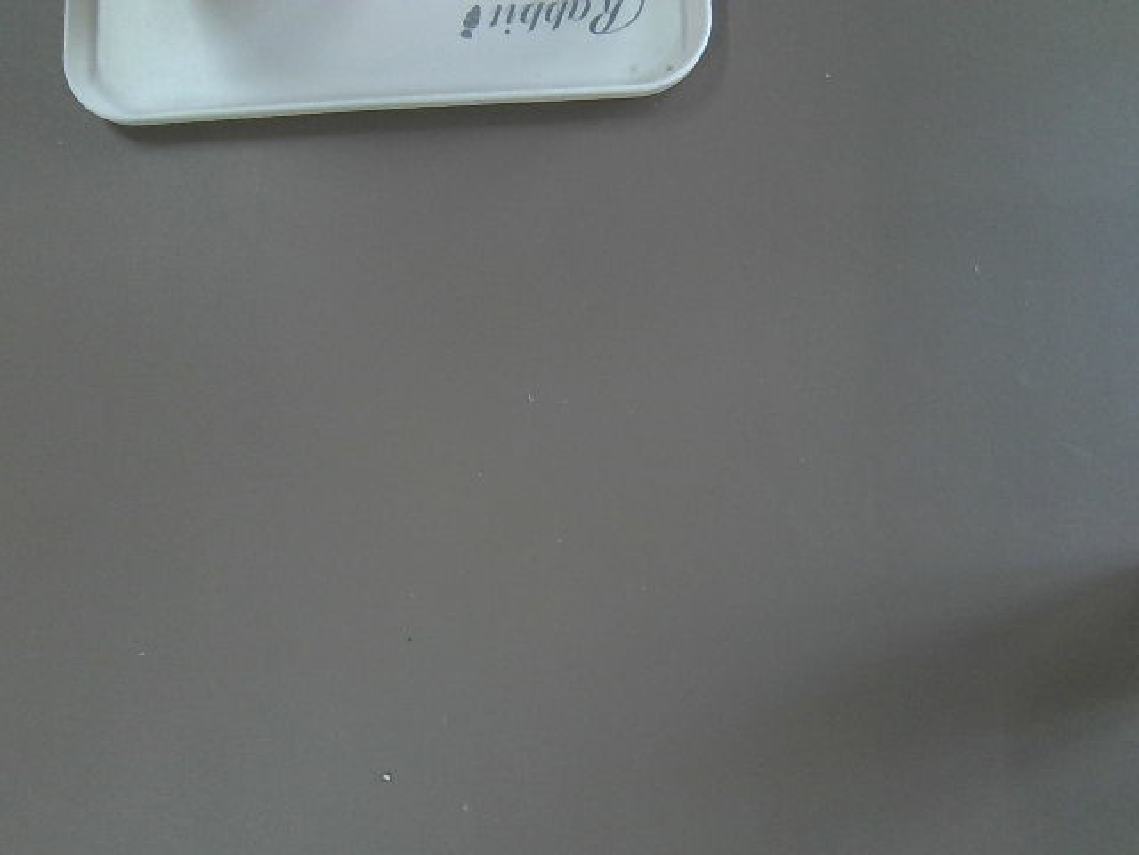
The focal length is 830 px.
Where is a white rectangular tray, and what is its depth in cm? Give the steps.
Position in the image: (394, 81)
Opposite edges: (64, 63), (696, 63)
Size in pixels = 696 − 64 = 632 px
Actual size ≈ 30.4 cm
Depth = focal length × actual size / size in pixels = 830 × 30.4 / 632 = 39.9 cm
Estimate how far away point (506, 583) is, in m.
0.373
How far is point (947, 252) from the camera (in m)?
0.374
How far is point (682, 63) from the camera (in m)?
0.384
